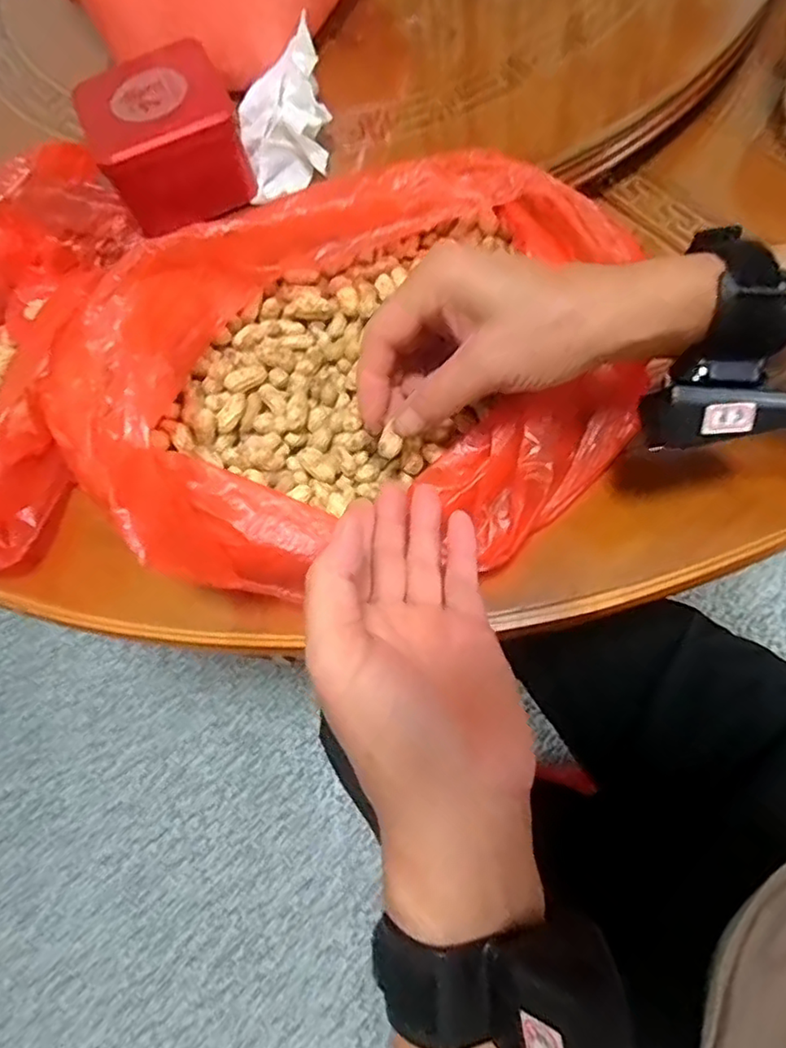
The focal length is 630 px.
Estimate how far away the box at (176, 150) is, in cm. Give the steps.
Edges: (139, 56), (201, 223)
Real size ≈ 12.2 cm
Size in the image = √((201 − 139)² + (223 − 56)²) = 178 px
Depth = focal length × real size ÷ size in the image = 630 × 12.2 ÷ 178 = 43.2 cm
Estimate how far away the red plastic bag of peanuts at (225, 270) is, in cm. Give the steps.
Edges: (39, 387), (647, 387)
Real size ≈ 35.6 cm
Size in the image = 647 − 39 = 608 px
Depth = focal length × real size ÷ size in the image = 630 × 35.6 ÷ 608 = 36.9 cm
